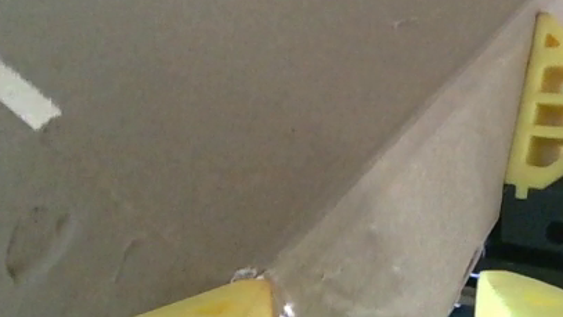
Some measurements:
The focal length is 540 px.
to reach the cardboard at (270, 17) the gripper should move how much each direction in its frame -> left: 26 millimetres / up: 30 millimetres / forward: 68 millimetres
